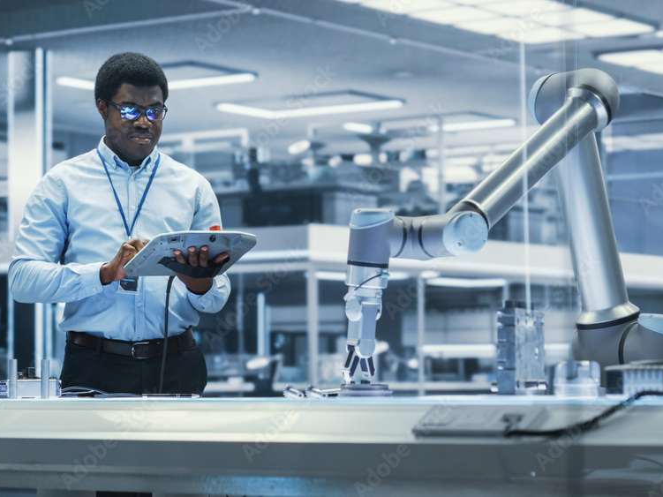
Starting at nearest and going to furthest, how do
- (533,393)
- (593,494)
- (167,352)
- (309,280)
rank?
(593,494) → (533,393) → (167,352) → (309,280)

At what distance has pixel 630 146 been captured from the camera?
322 cm

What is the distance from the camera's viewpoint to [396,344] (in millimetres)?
7142

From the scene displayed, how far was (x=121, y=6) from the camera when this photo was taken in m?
6.79

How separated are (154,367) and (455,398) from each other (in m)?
0.86

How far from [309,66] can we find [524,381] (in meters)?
7.37

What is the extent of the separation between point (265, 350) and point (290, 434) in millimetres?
5970

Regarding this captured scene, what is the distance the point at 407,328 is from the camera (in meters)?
7.21

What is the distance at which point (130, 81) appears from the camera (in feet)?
6.10

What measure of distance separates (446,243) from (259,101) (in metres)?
8.13

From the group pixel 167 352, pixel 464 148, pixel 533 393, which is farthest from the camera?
pixel 464 148

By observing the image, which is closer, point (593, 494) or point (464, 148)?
point (593, 494)

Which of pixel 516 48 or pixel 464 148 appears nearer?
pixel 516 48

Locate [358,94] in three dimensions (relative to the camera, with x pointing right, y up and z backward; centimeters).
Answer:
(26, 146, -894)

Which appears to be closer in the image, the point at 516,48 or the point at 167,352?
the point at 167,352

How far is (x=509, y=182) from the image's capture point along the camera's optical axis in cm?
118

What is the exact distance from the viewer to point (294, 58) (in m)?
8.09

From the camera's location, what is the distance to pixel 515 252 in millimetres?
7844

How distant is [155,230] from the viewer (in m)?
1.91

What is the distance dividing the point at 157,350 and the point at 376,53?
20.7 ft

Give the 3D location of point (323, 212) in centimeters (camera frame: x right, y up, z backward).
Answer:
(-6, 27, -708)

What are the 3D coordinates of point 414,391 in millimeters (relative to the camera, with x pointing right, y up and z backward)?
(618, -1065, -7032)

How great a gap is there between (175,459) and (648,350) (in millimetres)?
620
